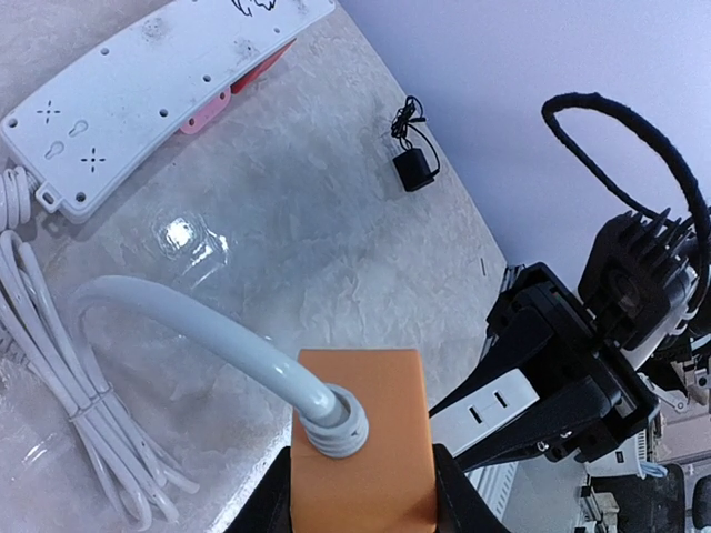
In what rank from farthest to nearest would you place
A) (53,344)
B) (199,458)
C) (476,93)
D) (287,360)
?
(476,93)
(199,458)
(53,344)
(287,360)

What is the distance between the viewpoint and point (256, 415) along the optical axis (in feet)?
0.856

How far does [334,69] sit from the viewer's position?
481 millimetres

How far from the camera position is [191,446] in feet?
0.718

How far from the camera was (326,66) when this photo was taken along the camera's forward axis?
0.470 meters

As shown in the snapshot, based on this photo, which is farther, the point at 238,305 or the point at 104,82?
the point at 238,305

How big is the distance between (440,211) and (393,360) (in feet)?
1.626

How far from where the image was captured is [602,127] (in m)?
0.537

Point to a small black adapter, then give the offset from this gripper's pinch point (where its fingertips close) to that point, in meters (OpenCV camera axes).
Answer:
[413,169], offset (0.074, -0.179, 0.405)

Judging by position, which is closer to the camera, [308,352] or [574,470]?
[308,352]

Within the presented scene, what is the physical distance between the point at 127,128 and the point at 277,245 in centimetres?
16.1

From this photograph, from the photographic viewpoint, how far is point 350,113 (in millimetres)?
472

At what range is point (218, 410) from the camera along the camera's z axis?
0.242 meters

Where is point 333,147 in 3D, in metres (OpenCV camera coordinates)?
(-0.025, -0.134, 0.426)

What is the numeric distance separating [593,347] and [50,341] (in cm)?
25.7

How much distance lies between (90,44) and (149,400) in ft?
0.919

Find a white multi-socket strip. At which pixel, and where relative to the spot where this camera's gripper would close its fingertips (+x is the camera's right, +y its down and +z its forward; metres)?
(156, 78), offset (-0.127, -0.169, 0.110)

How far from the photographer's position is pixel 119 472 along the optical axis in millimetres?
150

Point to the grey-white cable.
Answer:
(200,328)

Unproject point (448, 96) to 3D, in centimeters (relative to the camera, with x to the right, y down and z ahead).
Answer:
(16.3, -30.4, 64.0)
